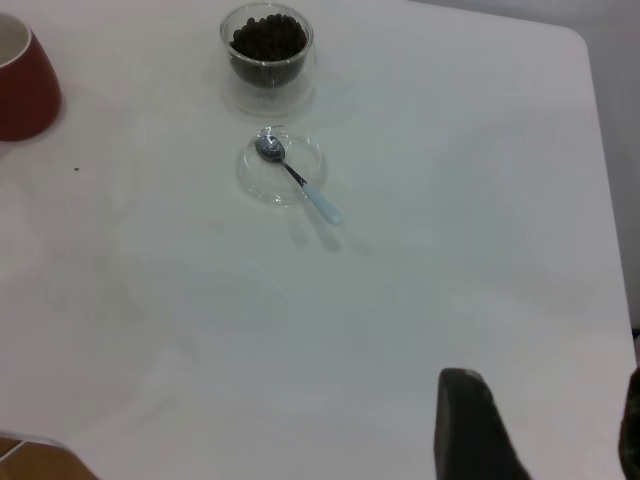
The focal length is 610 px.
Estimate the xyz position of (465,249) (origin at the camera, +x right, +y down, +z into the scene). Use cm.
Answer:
(13.5, 0.3, 54.7)

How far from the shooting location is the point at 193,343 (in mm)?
479

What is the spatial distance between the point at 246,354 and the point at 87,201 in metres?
0.20

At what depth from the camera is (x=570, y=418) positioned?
0.47m

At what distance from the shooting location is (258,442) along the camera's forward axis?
0.44 metres

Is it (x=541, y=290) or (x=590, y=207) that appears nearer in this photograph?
(x=541, y=290)

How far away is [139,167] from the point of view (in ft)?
1.84

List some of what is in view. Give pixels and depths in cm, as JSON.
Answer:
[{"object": "spoon", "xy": [301, 183], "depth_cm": 56.7}]

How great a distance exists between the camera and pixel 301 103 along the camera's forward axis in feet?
2.04

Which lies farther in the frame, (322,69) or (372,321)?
(322,69)

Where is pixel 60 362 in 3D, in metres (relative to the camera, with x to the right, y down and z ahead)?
(-0.191, 0.088, 0.462)

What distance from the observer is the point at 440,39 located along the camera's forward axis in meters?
0.69

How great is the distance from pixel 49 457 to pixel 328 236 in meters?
0.28

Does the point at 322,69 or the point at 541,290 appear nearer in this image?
the point at 541,290

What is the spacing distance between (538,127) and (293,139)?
255 mm

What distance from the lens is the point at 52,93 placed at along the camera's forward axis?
570mm

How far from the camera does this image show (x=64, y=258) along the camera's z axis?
1.663 ft

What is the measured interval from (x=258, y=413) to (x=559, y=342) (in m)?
0.25
